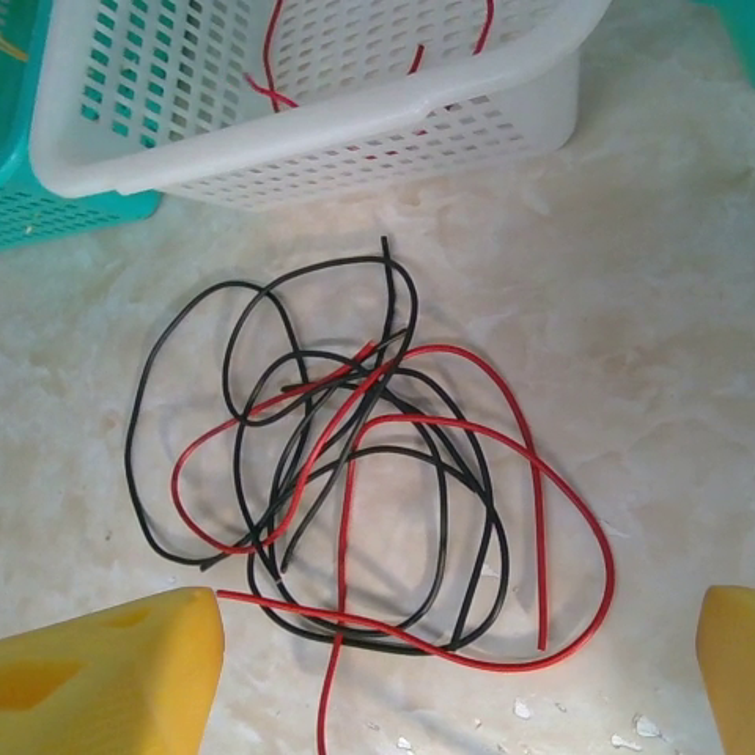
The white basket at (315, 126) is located 17.6cm from the end effector's fingertips.
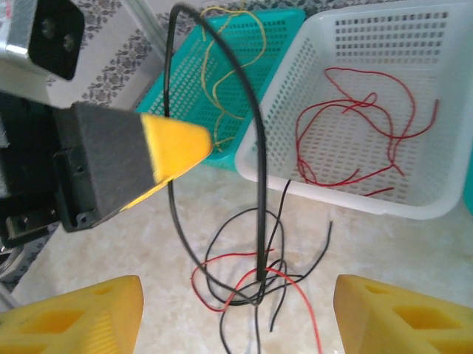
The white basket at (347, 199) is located 25.8cm from the end effector's fingertips.
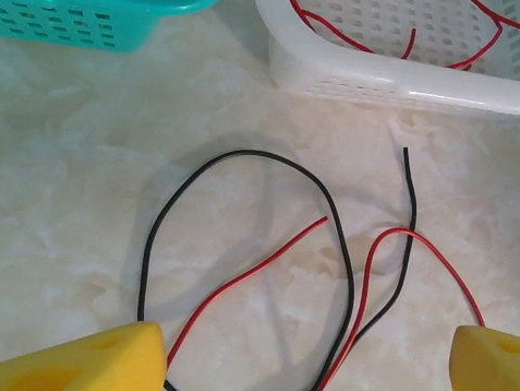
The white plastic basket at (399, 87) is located 12.5cm from the end effector's fingertips.
